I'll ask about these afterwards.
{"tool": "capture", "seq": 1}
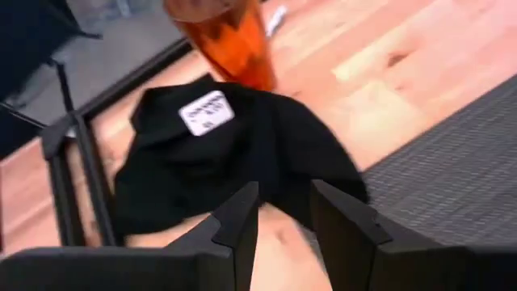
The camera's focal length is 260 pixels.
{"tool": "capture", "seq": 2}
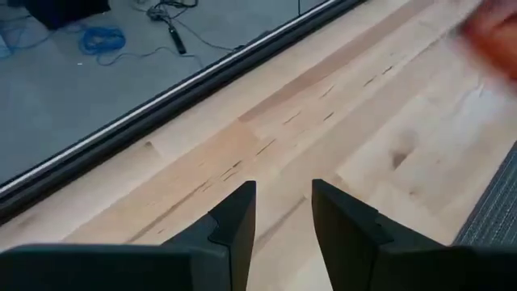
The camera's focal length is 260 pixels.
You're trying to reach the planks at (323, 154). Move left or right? right
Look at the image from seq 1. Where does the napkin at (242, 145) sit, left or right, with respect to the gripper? left
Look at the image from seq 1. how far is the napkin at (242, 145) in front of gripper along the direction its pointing 171 millimeters
